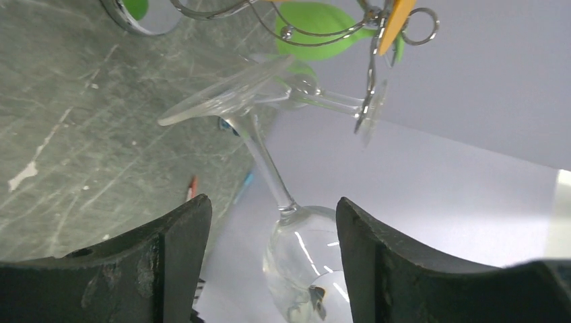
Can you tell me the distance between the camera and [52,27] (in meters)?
0.304

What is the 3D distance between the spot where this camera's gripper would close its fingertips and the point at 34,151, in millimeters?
331

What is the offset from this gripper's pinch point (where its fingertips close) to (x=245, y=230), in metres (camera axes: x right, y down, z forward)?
(-0.119, 0.197, 0.779)

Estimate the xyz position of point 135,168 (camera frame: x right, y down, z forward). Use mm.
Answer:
(-248, 9, 478)

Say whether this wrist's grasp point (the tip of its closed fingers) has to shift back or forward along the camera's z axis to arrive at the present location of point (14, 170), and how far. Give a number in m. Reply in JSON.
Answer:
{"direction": "forward", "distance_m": 0.166}

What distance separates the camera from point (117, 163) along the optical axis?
44.0 centimetres

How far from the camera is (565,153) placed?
782mm

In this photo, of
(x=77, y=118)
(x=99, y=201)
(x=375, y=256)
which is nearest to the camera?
(x=375, y=256)

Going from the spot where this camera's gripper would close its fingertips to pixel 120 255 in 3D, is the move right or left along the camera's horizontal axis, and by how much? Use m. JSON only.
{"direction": "left", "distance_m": 0.034}

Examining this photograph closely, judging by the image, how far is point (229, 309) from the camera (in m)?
0.851

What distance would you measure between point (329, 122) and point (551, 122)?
1.943 ft

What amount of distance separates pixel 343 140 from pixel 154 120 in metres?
0.657

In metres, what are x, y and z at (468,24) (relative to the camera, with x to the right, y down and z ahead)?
(0.369, -0.279, 0.577)

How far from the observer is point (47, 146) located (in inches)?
13.30

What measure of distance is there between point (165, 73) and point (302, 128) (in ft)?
2.025

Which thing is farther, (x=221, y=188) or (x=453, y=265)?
(x=221, y=188)

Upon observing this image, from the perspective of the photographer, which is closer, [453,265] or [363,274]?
[453,265]

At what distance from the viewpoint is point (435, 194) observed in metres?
0.881

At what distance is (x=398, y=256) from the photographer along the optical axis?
0.229ft

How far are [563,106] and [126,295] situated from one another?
2.982 feet

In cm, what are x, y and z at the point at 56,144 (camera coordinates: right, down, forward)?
(-27.5, -2.3, 34.7)

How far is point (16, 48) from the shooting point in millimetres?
282

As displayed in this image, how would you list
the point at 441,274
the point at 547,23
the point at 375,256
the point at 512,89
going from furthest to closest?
the point at 512,89, the point at 547,23, the point at 375,256, the point at 441,274

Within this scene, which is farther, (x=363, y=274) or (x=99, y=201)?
(x=99, y=201)

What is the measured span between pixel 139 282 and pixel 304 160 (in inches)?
36.16

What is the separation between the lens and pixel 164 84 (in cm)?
47.9

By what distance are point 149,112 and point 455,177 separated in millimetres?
867
